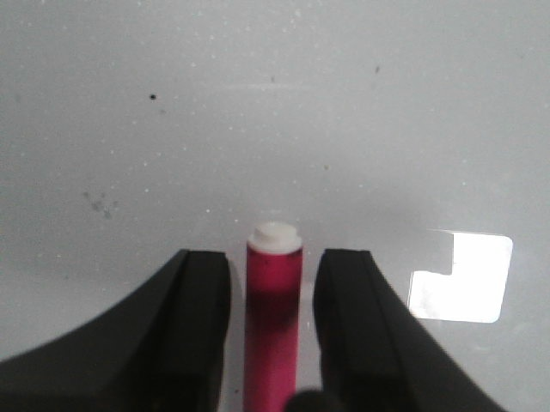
(1) distance from camera to the point at (504, 167)?
Solution: About 121 millimeters
(2) Give me the range from the camera to the point at (189, 342).
Solution: About 79 millimeters
(3) From the point at (504, 167), how far is the point at (343, 83)?
Solution: About 52 millimeters
(4) Can you tell how far the point at (491, 302) is from the camera?
Solution: About 128 millimeters
(5) What distance separates the point at (266, 106) from the camera?
Solution: About 119 millimeters
(6) From this vantage point, how far off is the point at (27, 17)?
Solution: About 117 millimeters
(7) Please estimate how far the point at (27, 17) lies from the point at (189, 342).
Solution: About 99 millimeters
(8) How far is it from the point at (320, 121) over to the point at (266, 106)?
Solution: About 16 millimeters
